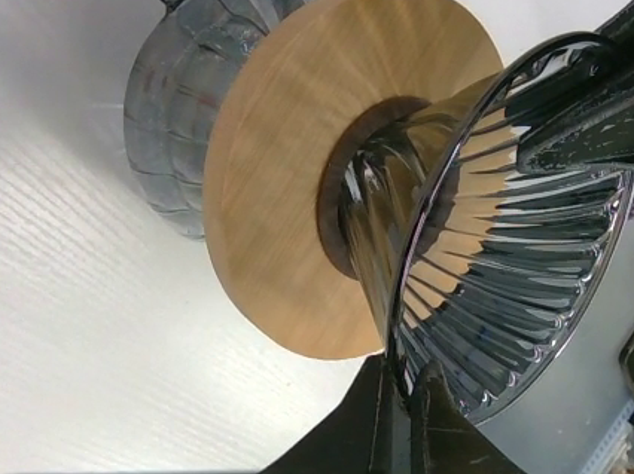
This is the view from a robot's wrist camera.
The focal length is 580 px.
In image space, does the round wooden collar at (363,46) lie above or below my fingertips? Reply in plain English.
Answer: The round wooden collar at (363,46) appears above the fingertips in the image.
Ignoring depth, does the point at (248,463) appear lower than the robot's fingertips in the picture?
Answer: Yes.
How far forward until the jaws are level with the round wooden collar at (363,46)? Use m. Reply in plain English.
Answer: The along-axis distance from the fingertips to the round wooden collar at (363,46) works out to 0.065 metres.
